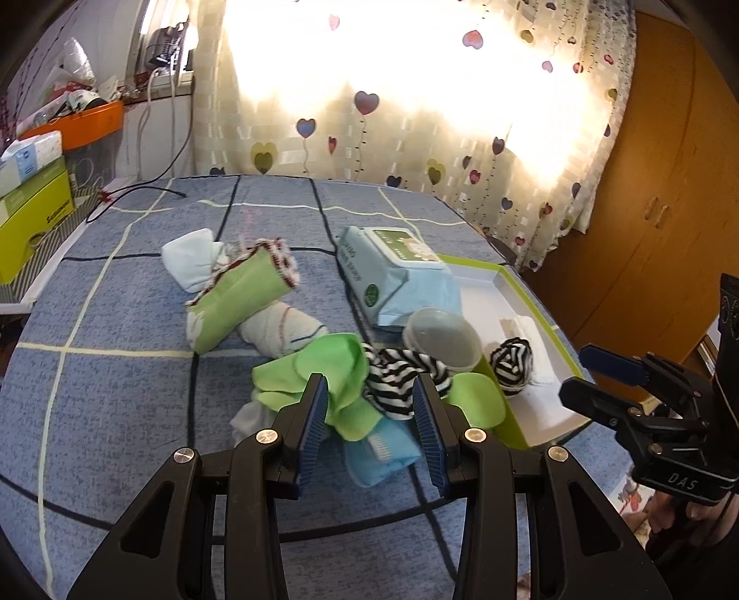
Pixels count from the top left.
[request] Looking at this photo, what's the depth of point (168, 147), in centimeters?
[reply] 49.4 cm.
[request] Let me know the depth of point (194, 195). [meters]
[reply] 0.425 m.
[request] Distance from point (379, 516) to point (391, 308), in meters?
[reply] 0.181 m.
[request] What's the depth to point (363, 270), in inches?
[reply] 12.2 in.
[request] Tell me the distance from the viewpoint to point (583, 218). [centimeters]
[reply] 82.1 cm.
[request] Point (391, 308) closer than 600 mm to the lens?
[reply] Yes.
